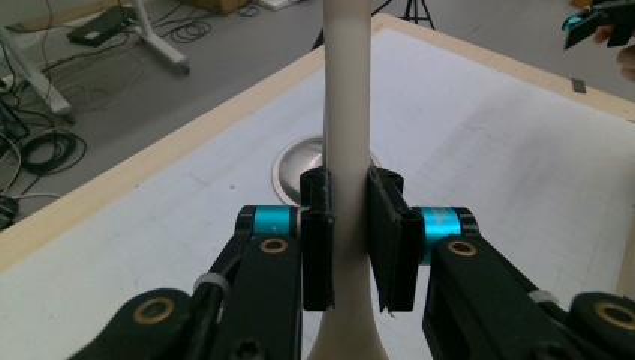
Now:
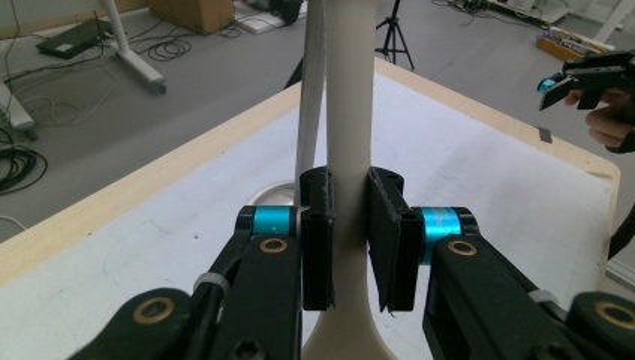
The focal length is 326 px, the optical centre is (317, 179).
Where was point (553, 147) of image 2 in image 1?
[587, 97]
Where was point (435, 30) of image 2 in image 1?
out of view
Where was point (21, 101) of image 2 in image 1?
[59, 88]
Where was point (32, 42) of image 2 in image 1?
[63, 32]
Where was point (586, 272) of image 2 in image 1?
[620, 214]
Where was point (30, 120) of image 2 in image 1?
[68, 106]
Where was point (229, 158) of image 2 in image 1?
[258, 117]
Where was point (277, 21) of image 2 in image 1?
out of view
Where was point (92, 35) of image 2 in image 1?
[117, 22]
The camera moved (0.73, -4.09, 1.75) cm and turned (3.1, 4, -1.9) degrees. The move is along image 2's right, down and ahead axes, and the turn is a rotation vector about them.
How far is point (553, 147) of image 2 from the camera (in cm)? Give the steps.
Same point in image 1: (587, 97)
Lens distortion: small
Corrected for the turn = (587, 97) rotated by (-3.1, -4, 1.9) degrees = (550, 127)
Shift in y = 127 - 147 = -20 px
Pixels from centre = 127 - 179 = -52 px
Depth = (focal length * move down - pixels from centre * move ahead) / shift = (326 * (-4.09) - (-52) * 1.75) / (-20) = (-1333.34 - (-91)) / (-20) = -1242.34 / (-20) = 62.1 cm
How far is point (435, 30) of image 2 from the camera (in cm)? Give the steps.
Same point in image 1: out of view, so can't triangulate
Depth: about 254.3 cm
